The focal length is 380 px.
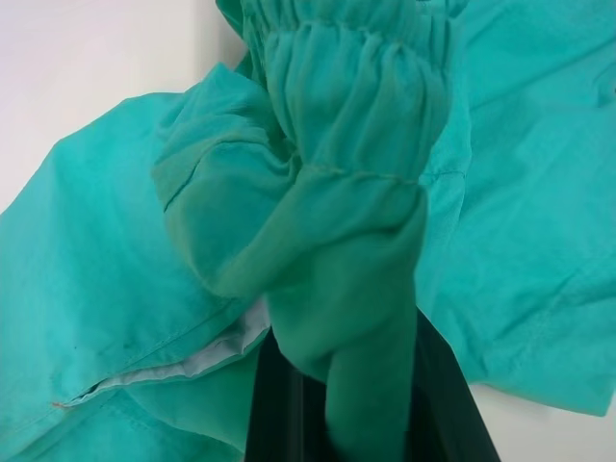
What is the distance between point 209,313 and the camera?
0.106m

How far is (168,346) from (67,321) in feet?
0.133

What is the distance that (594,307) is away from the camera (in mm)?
132

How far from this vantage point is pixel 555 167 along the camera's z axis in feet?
0.451

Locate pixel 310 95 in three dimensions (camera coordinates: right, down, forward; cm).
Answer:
(0.0, -2.2, 6.3)

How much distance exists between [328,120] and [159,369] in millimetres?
90

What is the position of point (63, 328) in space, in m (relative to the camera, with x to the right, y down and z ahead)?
(-0.080, 0.032, 0.124)

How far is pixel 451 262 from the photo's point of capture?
13.4 centimetres

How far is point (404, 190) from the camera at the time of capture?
0.061 metres

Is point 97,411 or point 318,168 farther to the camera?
point 97,411

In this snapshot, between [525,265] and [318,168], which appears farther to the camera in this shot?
[525,265]

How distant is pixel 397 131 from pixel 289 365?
4.2cm

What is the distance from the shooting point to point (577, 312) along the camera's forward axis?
0.432 feet

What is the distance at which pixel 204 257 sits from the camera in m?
0.068

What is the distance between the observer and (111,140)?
0.134 meters

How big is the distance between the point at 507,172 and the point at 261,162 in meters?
0.105

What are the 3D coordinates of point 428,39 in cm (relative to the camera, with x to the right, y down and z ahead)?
(2.2, -3.4, 6.7)

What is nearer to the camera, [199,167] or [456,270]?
[199,167]

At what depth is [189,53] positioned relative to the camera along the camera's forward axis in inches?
7.19

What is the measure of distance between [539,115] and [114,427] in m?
0.185
